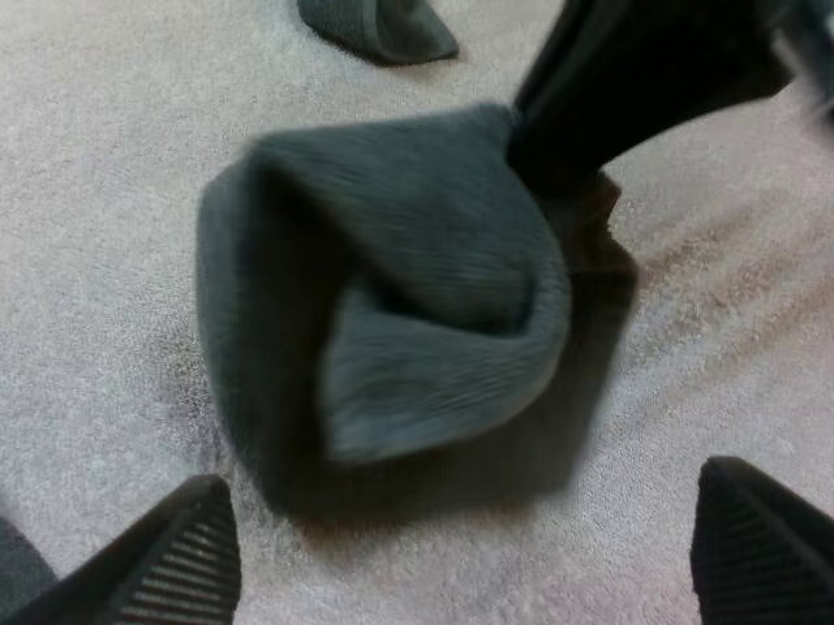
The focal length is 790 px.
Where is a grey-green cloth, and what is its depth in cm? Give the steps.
Location: (388, 31)
Endpoints: (317, 32), (450, 32)
Apparent span = 450 - 317 = 133 px
True span: about 9.2 cm
Depth = focal length * true span / apparent span = 790 * 9.2 / 133 = 54.6 cm
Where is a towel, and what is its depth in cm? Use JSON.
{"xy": [456, 326], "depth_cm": 21.7}
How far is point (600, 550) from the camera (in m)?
0.379
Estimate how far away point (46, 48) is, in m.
0.504
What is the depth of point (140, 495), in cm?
36.2
